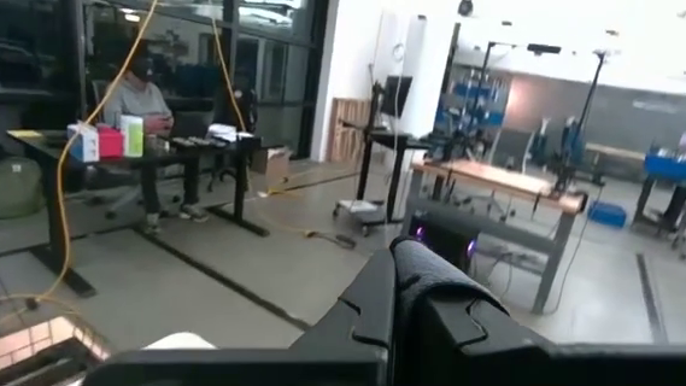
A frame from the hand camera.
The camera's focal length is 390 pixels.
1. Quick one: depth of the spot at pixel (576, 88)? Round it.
About 3.7 metres from the camera.
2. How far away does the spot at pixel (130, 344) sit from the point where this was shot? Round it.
2.0 metres from the camera.
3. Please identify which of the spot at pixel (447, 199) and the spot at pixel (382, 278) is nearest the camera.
The spot at pixel (382, 278) sits closer.
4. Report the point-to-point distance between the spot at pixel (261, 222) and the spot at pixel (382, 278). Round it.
About 3.6 metres apart.
